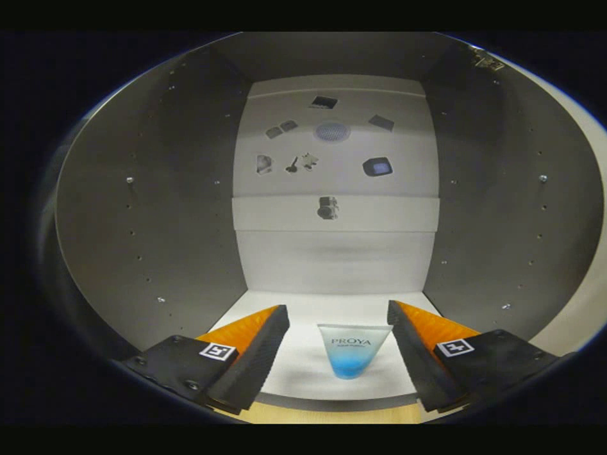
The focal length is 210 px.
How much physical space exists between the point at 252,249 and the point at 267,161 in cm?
19.2

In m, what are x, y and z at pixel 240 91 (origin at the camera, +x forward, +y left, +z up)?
(0.323, 0.142, 0.310)

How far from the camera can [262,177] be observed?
0.370 metres

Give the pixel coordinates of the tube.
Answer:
(353, 351)

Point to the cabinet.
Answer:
(147,209)

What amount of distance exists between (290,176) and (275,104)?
0.572 ft

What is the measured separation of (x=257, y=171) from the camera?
36.9cm

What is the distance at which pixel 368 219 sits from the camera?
354mm

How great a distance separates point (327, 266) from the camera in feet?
1.260

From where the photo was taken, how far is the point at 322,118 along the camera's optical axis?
1.095 ft

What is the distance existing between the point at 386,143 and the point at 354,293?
33.5 cm

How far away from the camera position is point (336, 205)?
1.177 feet

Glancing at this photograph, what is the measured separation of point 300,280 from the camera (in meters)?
0.398

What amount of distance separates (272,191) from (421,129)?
308 mm

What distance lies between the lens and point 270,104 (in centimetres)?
34.1

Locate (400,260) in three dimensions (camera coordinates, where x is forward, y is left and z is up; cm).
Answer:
(36.0, -18.1, -7.1)
